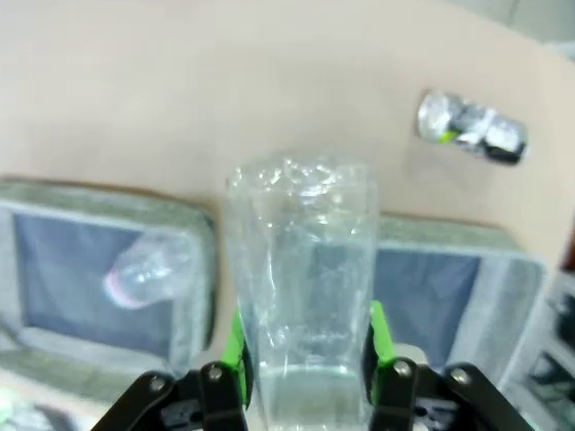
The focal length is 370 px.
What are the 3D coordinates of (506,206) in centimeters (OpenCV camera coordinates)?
(25.6, -1.2, 38.9)

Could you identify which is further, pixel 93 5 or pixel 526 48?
pixel 526 48

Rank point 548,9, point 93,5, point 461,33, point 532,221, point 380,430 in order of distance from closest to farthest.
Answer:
point 380,430, point 93,5, point 461,33, point 532,221, point 548,9

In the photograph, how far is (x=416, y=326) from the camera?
0.418 metres

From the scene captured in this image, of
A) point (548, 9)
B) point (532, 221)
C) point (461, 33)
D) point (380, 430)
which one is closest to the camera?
point (380, 430)

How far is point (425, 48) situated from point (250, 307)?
0.328m

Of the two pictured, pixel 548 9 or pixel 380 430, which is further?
pixel 548 9

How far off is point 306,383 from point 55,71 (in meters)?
0.379

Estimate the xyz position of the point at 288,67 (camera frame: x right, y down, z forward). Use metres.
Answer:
(0.001, -0.140, 0.338)

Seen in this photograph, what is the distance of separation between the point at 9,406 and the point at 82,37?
0.764 meters

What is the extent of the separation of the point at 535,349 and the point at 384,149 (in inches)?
60.24

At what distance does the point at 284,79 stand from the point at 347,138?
0.083 m

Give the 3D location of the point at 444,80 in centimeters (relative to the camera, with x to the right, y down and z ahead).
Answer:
(16.1, -13.9, 34.8)

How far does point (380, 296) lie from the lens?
403 millimetres

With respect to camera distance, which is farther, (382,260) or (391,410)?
(382,260)

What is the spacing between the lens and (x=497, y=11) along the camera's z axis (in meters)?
1.114

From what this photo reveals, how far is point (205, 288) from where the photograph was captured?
32.5 cm

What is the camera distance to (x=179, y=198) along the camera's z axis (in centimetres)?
36.6

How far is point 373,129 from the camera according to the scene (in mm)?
359

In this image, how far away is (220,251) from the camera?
38.2cm

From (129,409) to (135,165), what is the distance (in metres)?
0.306

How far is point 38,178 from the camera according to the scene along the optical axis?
35.0 centimetres

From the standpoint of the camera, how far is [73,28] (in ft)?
1.019
